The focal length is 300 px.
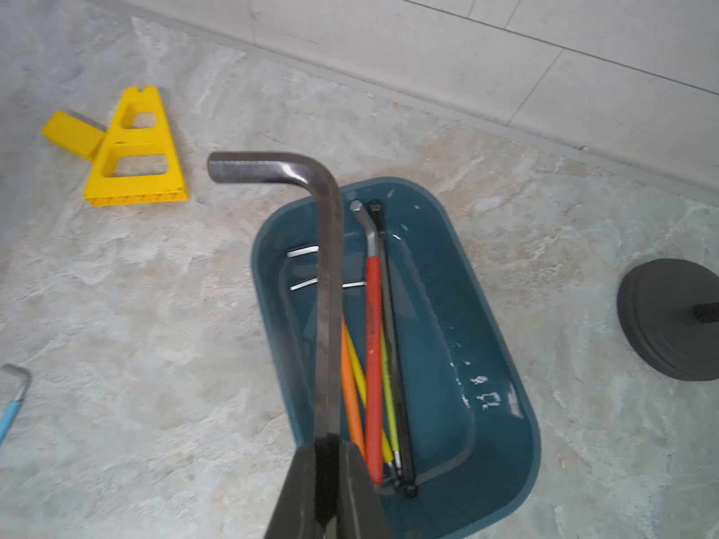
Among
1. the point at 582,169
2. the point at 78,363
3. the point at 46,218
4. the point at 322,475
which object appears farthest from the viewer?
the point at 582,169

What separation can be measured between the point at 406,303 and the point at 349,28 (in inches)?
10.80

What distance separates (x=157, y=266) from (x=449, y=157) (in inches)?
13.26

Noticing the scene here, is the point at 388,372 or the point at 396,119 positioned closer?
the point at 388,372

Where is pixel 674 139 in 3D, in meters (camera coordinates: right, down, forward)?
(0.339, -0.131, 0.376)

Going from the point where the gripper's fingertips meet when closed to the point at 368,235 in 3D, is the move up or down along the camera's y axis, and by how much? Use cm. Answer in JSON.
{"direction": "up", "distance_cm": 8.4}

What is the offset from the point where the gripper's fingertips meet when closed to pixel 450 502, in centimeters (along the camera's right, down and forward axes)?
(7.8, 11.2, 14.1)

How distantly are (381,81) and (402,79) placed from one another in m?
0.025

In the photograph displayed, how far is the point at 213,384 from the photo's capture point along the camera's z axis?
10.22 inches

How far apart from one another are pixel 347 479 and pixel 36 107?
19.64 inches

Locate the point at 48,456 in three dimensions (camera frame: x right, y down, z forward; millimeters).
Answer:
(-266, 148, 224)

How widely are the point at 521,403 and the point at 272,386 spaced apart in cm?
19.9

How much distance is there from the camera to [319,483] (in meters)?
0.081

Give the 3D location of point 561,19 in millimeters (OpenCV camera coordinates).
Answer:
(175, -203, 296)

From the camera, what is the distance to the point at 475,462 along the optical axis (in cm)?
26.1

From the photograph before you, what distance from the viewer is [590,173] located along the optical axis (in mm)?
385

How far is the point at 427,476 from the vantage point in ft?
0.854

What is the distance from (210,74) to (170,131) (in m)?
0.089

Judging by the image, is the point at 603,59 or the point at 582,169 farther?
the point at 582,169

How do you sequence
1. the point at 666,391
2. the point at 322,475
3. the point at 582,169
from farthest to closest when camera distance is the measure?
1. the point at 582,169
2. the point at 666,391
3. the point at 322,475

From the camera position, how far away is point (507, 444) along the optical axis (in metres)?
0.241

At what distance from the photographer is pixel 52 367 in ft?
0.800

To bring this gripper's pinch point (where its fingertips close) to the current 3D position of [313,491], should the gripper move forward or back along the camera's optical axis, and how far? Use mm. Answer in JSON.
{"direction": "back", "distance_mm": 23}

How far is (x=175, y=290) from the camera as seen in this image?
0.917 feet

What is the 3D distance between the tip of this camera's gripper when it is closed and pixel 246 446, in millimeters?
202

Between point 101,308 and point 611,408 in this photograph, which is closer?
point 101,308

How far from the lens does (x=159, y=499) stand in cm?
22.8
